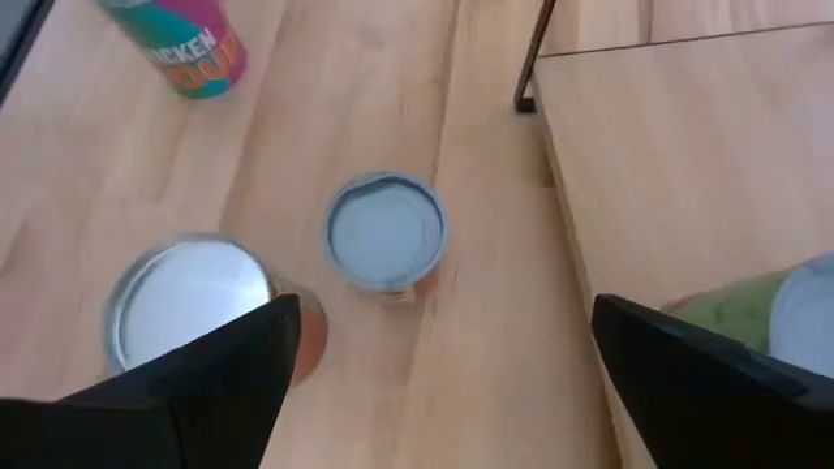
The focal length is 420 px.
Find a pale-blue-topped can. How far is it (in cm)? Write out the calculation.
Position in the image: (386, 235)
Opposite edges: (325, 223), (446, 240)
Span in pixels = √((446 - 325)² + (240 - 223)²) = 122 px
True span ≈ 6.3 cm
Distance from the camera = focal length · true span / span in pixels = 420 · 6.3 / 122 = 21.7 cm
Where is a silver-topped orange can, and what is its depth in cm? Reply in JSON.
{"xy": [189, 306], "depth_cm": 16.8}
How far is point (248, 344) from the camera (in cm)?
7.9
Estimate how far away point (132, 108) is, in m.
0.31
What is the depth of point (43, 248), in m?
0.28
